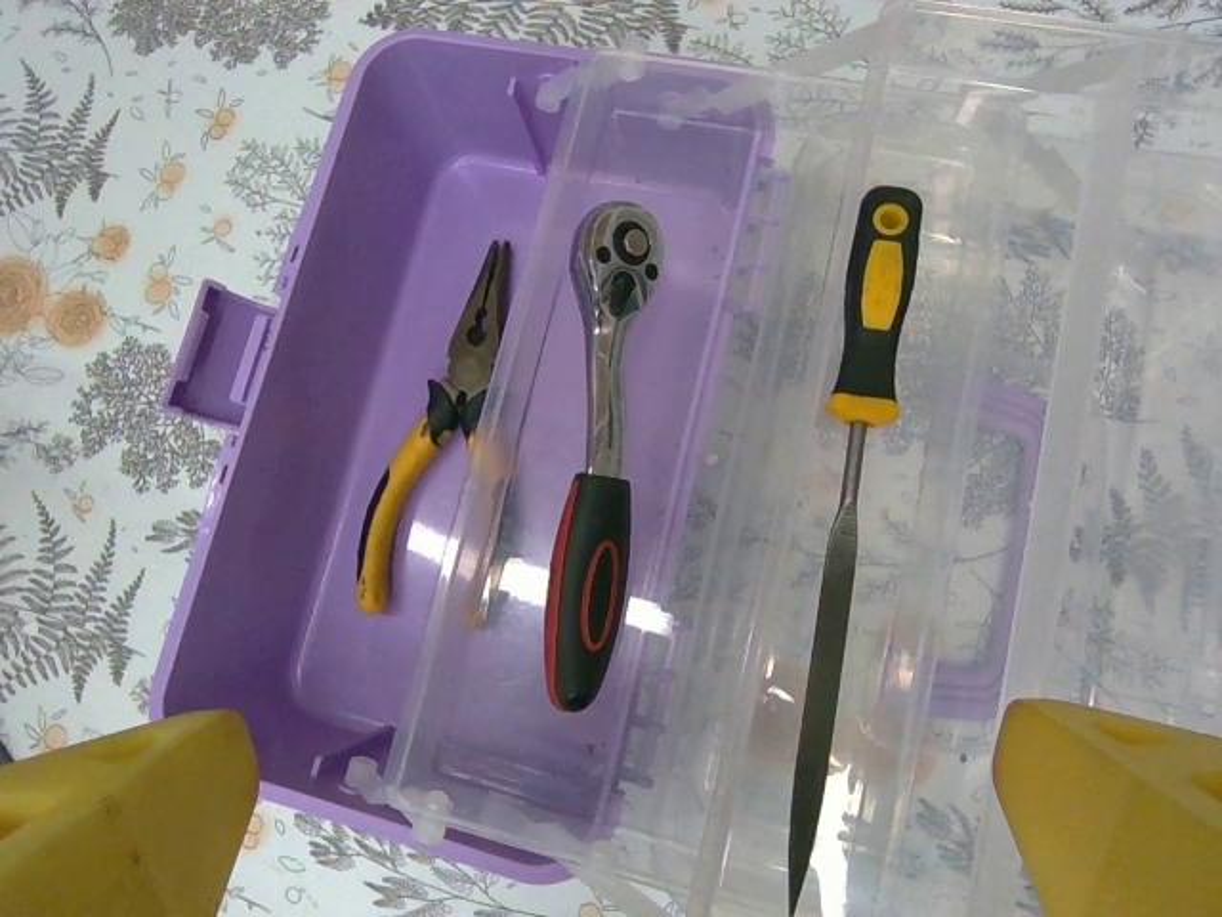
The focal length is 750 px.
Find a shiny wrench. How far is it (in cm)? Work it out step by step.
Pixel: (596, 459)
Edge pixels: (569, 711), (621, 202)
Size in the image = sqrt((621 - 569)^2 + (711 - 202)^2) = 512 px
Physical size: about 14.8 cm
Distance from the camera = focal length * physical size / size in the image = 750 * 14.8 / 512 = 21.7 cm
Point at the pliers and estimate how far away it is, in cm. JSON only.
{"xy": [424, 455], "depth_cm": 30.0}
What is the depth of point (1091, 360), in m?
0.288
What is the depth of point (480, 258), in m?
0.327
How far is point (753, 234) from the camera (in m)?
0.242
